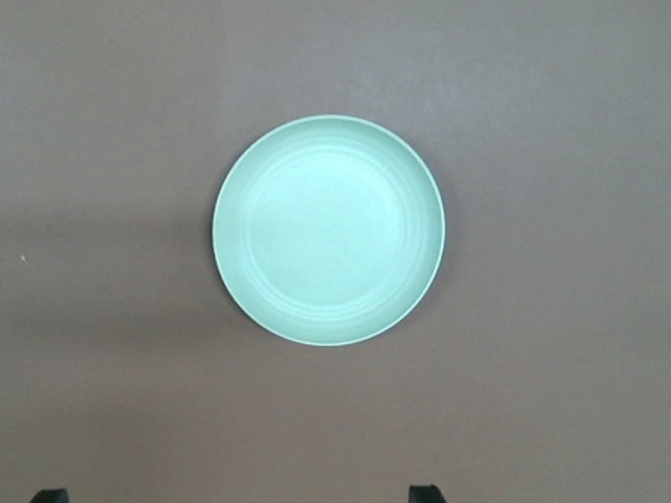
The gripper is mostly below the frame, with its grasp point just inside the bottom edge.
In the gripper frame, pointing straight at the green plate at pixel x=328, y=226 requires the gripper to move up.
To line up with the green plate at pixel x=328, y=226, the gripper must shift right.
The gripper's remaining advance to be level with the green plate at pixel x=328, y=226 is 414 millimeters.
